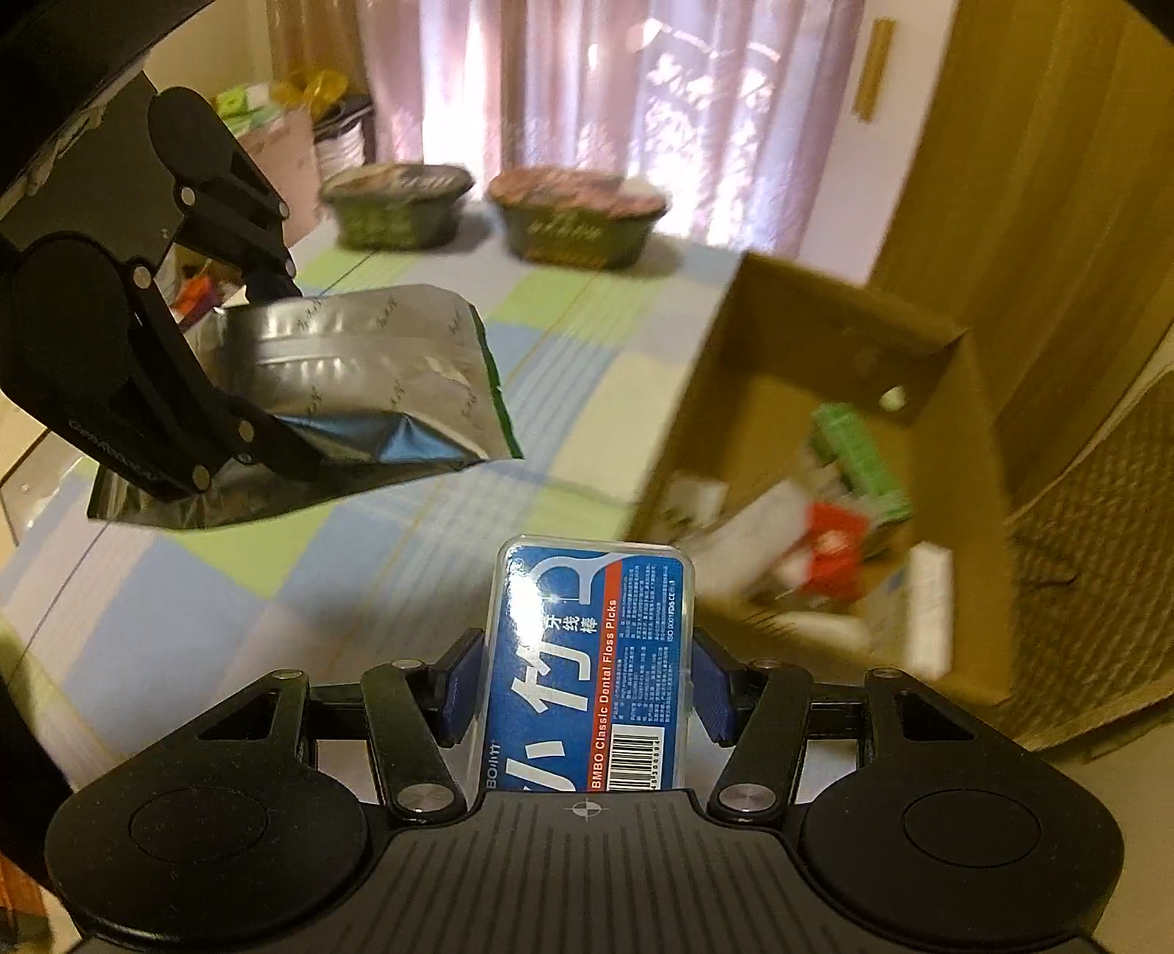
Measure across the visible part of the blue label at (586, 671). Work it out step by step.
Actual size ≈ 4.5 cm
Edge pixels: (491, 664), (682, 679)
Size in pixels = √((682 - 491)² + (679 - 664)²) = 192 px
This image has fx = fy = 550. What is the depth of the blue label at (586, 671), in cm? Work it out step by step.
Depth = focal length · actual size / size in pixels = 550 · 4.5 / 192 = 12.9 cm
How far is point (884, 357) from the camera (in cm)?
42.3
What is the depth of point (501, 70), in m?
1.138
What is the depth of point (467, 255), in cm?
61.0
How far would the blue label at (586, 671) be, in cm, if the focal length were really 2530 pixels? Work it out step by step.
Depth = focal length · actual size / size in pixels = 2530 · 4.5 / 192 = 59.3 cm
